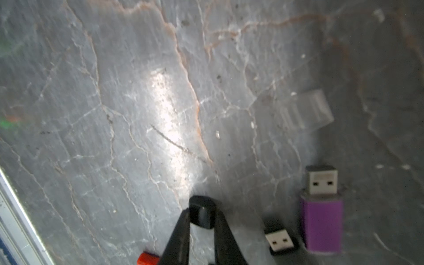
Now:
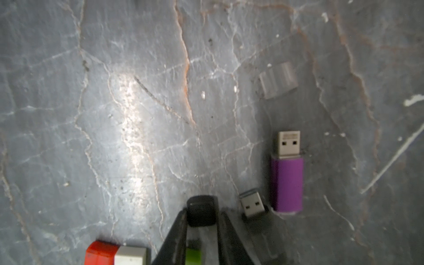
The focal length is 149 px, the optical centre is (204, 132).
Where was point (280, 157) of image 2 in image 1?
[311, 198]
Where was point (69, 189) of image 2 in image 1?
[117, 214]
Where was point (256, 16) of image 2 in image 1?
[273, 38]
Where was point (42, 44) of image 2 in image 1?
[74, 105]
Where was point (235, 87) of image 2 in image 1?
[252, 123]
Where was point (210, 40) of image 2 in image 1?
[218, 76]
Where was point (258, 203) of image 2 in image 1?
[286, 240]
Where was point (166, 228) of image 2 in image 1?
[197, 249]
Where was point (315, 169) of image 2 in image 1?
[361, 206]
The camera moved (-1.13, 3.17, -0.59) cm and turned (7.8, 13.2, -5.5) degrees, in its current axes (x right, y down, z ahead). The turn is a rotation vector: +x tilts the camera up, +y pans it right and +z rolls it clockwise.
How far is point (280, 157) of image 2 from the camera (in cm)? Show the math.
Match in image 1: (311, 198)
Lens distortion: small, but non-square pixels can throw off triangulation
Depth by eye: about 8.5 cm
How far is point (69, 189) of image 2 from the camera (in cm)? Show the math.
Match in image 1: (117, 214)
Lens distortion: small, but non-square pixels can throw off triangulation
Depth by eye: about 9.3 cm
